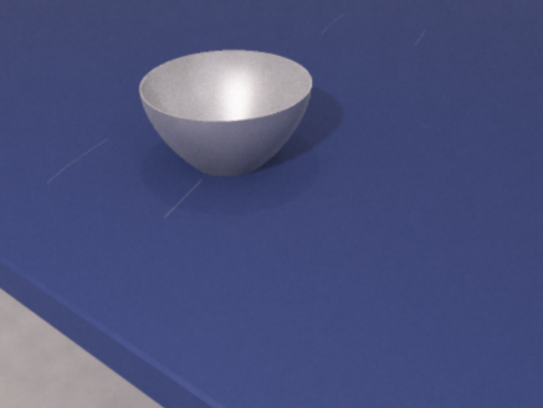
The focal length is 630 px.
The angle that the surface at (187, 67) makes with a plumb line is 11 deg.
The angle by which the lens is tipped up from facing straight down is 55 deg.
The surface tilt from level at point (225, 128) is 82 deg.
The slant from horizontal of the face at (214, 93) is 61 deg.
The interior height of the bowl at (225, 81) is 5.4 centimeters.
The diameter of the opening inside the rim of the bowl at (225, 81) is 11.0 centimeters.
